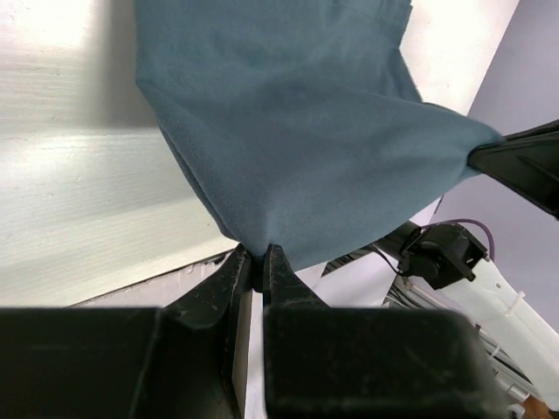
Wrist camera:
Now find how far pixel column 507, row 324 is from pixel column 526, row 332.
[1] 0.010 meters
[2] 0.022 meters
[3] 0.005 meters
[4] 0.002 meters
2
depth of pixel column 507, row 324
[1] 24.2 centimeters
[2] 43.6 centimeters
2
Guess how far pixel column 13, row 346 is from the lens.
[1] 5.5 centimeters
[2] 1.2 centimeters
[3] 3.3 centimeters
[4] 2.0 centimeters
3
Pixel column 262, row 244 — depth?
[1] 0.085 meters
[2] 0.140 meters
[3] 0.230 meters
2
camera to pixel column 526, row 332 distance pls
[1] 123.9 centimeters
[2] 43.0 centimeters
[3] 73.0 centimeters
2
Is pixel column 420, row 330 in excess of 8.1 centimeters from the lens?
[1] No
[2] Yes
1
